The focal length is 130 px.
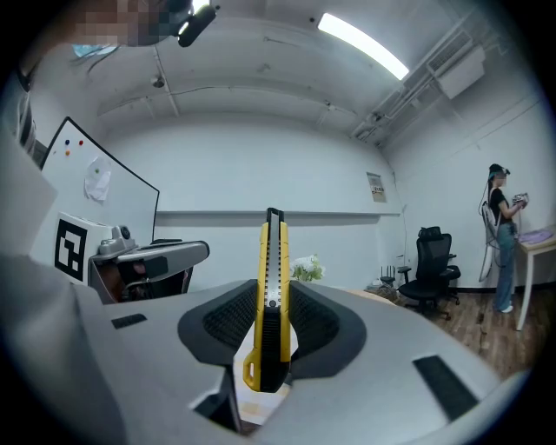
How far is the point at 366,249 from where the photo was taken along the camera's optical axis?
177.0 centimetres

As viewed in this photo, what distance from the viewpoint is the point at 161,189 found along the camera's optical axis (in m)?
1.221

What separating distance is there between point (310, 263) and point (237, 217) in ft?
3.857

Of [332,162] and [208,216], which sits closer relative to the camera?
[208,216]

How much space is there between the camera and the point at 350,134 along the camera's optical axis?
6.809 ft

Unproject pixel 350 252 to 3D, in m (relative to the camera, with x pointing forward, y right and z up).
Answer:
(1.701, 1.055, -0.481)

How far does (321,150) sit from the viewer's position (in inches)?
71.64

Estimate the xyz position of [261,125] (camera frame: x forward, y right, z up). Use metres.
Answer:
(1.704, -0.223, 1.393)

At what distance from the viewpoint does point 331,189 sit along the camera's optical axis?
66.63 inches

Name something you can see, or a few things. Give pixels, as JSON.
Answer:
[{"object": "utility knife", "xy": [271, 288]}]

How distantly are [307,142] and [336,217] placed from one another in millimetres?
1201

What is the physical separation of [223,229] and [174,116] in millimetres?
2053

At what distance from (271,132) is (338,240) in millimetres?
1813

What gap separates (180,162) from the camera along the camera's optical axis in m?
1.338

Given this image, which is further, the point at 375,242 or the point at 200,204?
the point at 375,242

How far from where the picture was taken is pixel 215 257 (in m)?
1.315

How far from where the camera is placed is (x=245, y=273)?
53.29 inches
